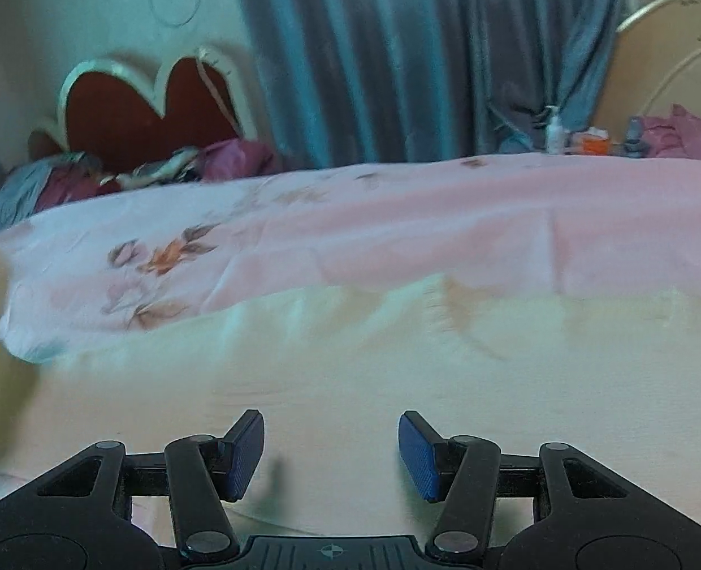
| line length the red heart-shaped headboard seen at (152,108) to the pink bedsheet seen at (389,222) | 159.6 centimetres. |
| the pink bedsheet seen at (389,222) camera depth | 32.3 centimetres. |
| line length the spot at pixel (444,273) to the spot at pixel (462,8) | 124.0 centimetres. |
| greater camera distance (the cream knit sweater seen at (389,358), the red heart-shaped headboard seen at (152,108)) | The red heart-shaped headboard. |
